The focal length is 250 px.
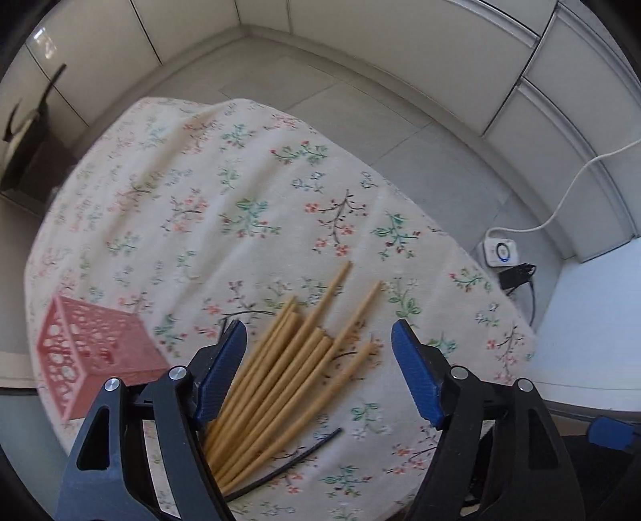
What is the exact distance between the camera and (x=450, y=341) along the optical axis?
0.581ft

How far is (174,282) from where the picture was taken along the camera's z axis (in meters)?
0.196

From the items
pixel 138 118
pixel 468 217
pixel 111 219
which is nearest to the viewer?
pixel 111 219

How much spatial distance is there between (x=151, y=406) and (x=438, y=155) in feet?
2.228

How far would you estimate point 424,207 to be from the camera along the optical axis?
0.502 meters

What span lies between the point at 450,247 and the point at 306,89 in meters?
0.671

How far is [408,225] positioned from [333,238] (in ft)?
0.217

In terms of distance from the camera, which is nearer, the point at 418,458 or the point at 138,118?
the point at 418,458

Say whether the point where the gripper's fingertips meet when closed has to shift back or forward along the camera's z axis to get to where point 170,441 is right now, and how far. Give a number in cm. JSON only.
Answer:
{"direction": "back", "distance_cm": 8.8}

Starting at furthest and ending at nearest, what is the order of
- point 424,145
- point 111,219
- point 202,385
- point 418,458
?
point 424,145
point 111,219
point 418,458
point 202,385

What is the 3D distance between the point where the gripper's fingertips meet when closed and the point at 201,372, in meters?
0.070

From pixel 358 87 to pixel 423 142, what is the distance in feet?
0.897

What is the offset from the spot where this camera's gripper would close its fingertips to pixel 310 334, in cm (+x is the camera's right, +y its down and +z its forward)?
(-0.8, 2.0, 5.1)

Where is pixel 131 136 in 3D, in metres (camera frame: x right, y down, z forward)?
(-0.278, -0.184, 0.246)

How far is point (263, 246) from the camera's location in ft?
0.663

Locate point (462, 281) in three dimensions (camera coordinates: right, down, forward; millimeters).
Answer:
(123, 17, 189)

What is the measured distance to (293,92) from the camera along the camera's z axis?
0.611 metres

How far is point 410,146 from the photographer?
1.792 feet

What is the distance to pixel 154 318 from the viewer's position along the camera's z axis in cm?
18.8

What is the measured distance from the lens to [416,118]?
1.885 feet

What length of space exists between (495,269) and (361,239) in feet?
1.329

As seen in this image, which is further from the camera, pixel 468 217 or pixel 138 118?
pixel 468 217

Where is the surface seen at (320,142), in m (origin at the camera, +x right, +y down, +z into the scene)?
(-0.001, -0.121, 0.230)

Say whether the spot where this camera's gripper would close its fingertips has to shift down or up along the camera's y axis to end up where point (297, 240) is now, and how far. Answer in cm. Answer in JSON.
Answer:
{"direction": "up", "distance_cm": 5.3}

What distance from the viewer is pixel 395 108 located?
58.5 centimetres

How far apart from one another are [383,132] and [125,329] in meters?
0.649
